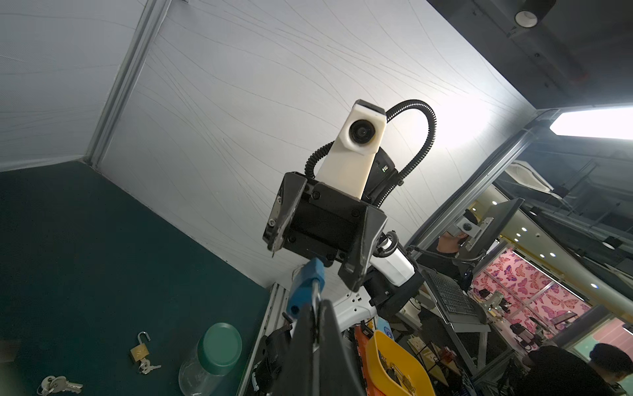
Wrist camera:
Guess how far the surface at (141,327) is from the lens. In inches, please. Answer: Around 18.3 inches.
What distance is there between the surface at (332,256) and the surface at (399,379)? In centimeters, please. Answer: Close to 80.2 centimeters.
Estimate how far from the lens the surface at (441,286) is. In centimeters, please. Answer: Its depth is about 70.5 centimeters.
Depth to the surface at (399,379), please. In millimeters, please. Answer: It's roughly 746 millimeters from the lens.
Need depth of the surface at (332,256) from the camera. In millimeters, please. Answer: That's 216 millimeters.
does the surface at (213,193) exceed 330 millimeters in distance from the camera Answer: yes
